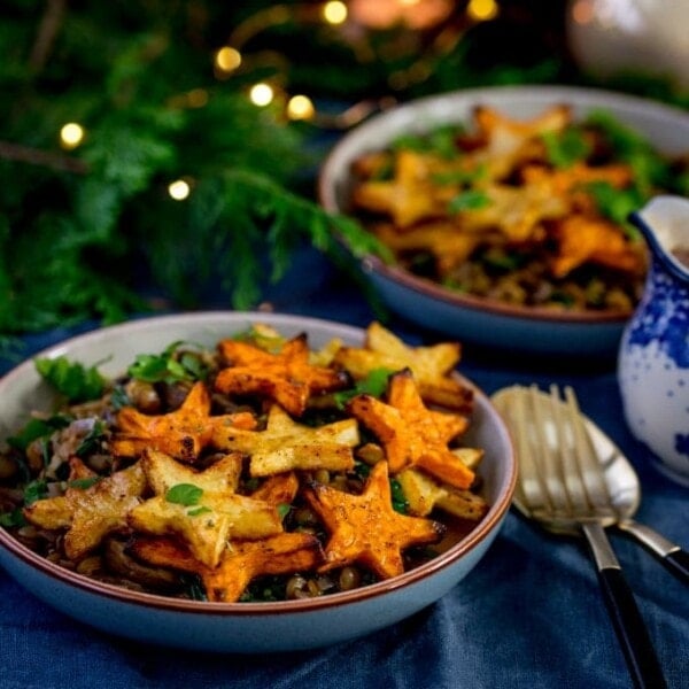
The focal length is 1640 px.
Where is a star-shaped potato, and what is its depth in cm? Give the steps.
Pixel: (237, 560)
Edges: (138, 556), (322, 558)
Span in pixels = √((322 − 138)² + (558 − 556)²) = 184 px
Real span ≈ 6.2 cm
Distance from the camera = focal length × real span ÷ span in pixels = 1640 × 6.2 ÷ 184 = 55.3 cm
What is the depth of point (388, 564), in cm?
56.0
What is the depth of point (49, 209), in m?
0.816
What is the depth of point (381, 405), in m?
0.601
